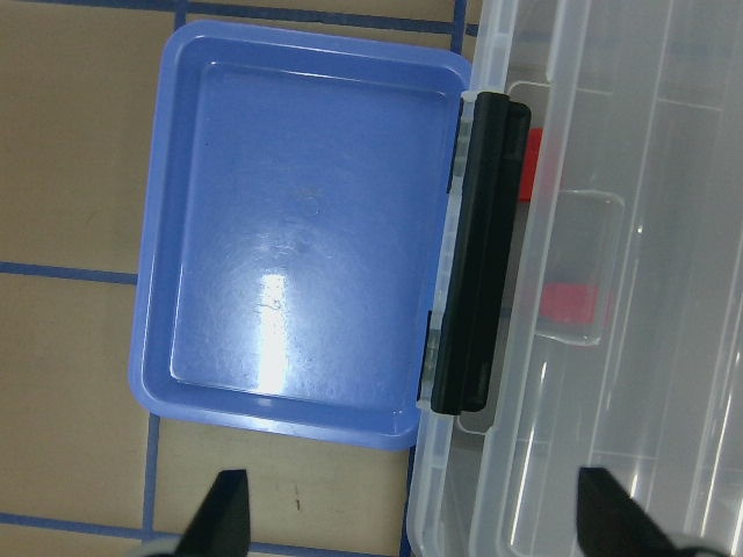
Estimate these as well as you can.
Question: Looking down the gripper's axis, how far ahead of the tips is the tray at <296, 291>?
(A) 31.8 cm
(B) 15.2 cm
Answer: A

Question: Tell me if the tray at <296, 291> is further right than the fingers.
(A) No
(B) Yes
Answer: A

